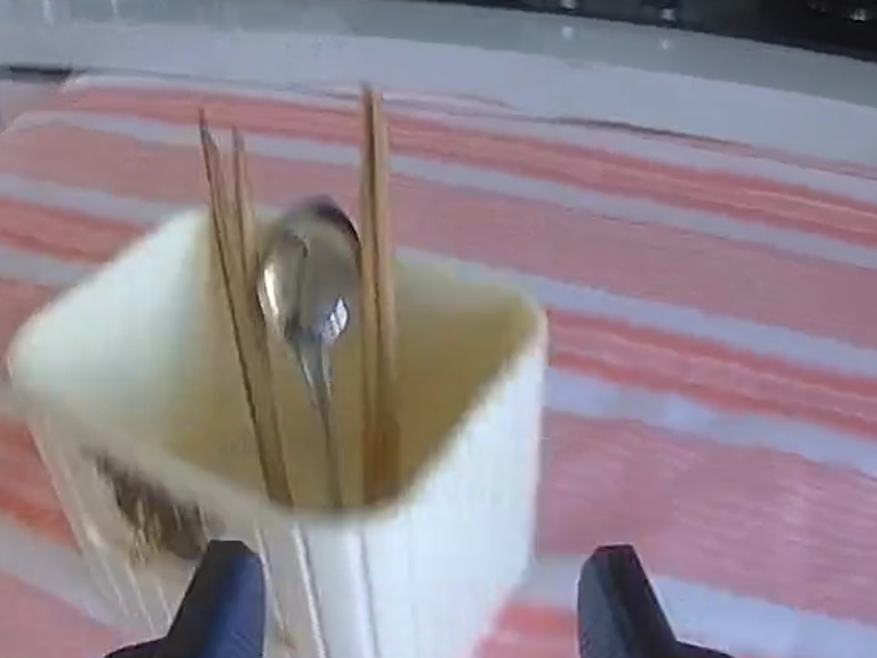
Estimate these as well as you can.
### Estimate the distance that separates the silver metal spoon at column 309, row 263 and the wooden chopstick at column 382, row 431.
about 7.2 cm

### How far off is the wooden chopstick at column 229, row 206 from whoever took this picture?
about 37.7 cm

